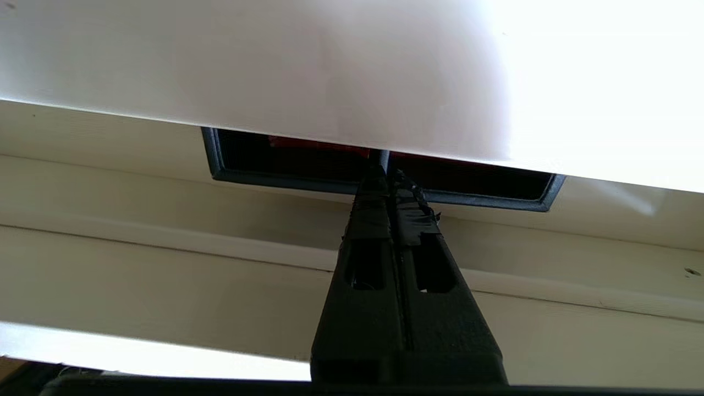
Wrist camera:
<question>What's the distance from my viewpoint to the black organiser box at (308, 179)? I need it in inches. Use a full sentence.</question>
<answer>The black organiser box at (308, 179) is at a depth of 6.1 inches.</answer>
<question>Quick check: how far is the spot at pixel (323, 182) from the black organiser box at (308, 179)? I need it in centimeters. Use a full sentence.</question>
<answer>Going straight from the spot at pixel (323, 182) to the black organiser box at (308, 179) covers 0.7 centimeters.</answer>
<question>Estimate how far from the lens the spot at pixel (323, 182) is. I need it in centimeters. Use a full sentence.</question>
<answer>The spot at pixel (323, 182) has a depth from the camera of 15.5 centimeters.</answer>
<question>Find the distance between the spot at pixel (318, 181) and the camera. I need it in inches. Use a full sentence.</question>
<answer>From the viewpoint of this photo, the spot at pixel (318, 181) is 6.1 inches away.</answer>
